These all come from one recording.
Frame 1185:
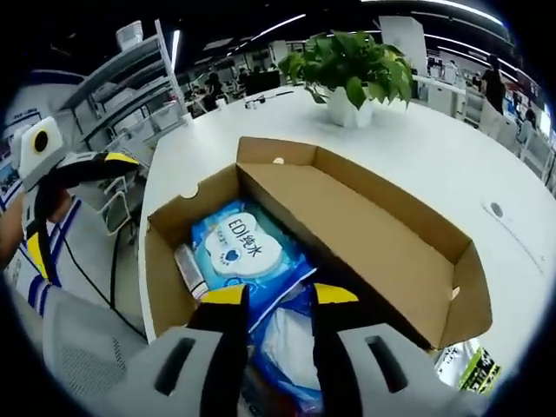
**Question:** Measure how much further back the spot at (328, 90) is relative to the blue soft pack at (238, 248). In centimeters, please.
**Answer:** around 22.0cm

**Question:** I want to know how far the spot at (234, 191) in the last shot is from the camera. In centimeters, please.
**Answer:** around 26.4cm

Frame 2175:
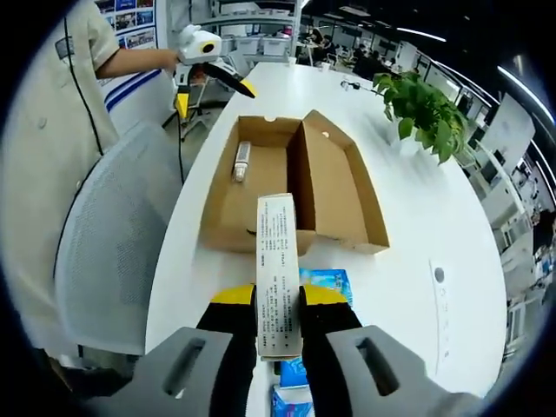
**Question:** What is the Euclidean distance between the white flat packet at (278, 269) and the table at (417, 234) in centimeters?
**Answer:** around 40.6cm

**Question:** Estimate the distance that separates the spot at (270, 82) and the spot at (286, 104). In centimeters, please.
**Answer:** around 31.9cm

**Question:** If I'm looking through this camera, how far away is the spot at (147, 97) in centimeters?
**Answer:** around 133.0cm

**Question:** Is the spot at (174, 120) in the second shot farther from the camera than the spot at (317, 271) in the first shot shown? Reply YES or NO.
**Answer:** YES

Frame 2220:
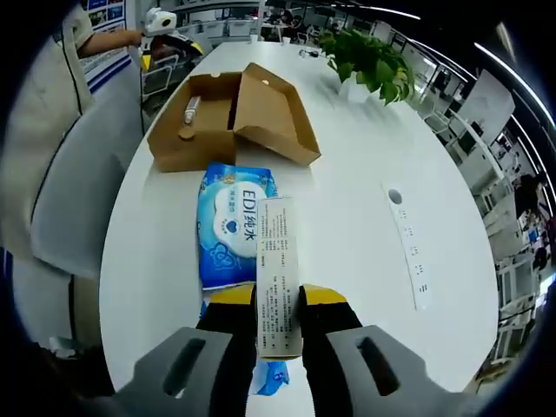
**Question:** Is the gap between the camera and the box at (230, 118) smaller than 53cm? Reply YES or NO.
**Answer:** YES

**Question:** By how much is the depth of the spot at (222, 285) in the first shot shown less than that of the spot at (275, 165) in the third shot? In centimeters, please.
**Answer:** 18.7cm

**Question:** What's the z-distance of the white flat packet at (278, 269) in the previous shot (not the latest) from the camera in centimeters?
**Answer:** around 11.1cm

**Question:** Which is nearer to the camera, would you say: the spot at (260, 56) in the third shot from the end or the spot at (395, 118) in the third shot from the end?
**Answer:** the spot at (395, 118) in the third shot from the end

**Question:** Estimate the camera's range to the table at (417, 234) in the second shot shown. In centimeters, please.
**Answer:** around 34.3cm

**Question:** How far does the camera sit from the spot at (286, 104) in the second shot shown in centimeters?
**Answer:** around 64.8cm

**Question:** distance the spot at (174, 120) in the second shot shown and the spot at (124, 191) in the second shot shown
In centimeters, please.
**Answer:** around 225.8cm

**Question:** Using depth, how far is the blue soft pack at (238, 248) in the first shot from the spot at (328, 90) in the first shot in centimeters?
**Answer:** around 45.1cm

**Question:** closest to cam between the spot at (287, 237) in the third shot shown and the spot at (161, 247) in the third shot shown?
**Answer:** the spot at (287, 237) in the third shot shown

